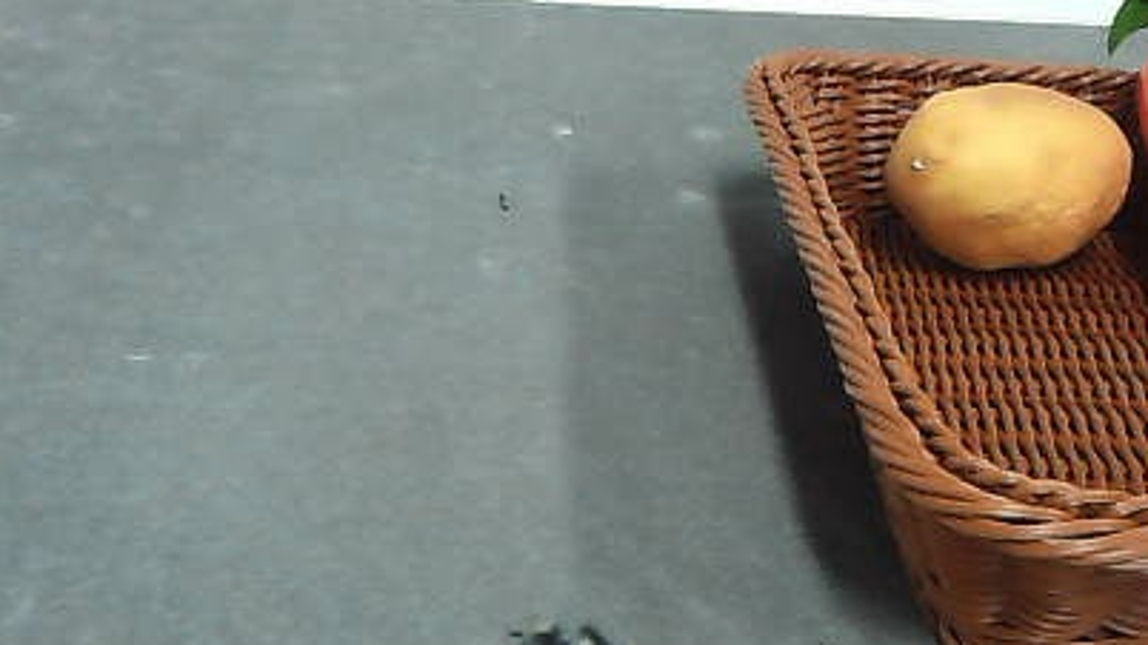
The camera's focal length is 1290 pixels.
If the goal is to get the yellow potato farther from the photo's vertical midline, should I tap its left or right side? -> Left
To centre the wicker basket located at (x=1112, y=506) in the next shot, should the wrist yaw left or right? -> Right
